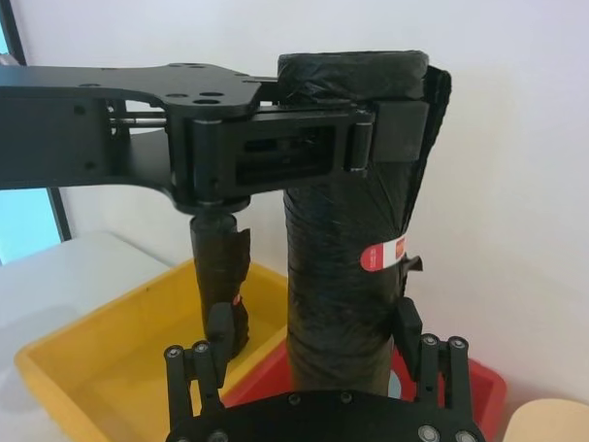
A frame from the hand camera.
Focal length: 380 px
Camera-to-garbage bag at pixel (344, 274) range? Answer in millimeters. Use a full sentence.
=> From the lens, the garbage bag at pixel (344, 274) is about 137 millimetres away.
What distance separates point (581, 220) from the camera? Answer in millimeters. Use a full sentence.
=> Relative to the camera, point (581, 220) sits at a depth of 248 millimetres.
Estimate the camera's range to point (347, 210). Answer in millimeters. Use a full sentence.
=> The distance between the lens and point (347, 210) is 124 millimetres.
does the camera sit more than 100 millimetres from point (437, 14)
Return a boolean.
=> True
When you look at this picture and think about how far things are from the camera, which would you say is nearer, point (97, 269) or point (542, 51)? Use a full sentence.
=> From the camera's viewpoint, the closer of point (97, 269) and point (542, 51) is point (542, 51).
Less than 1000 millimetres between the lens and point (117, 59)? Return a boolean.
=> True
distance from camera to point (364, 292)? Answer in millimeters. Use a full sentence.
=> As far as I can tell, point (364, 292) is 141 millimetres from the camera.
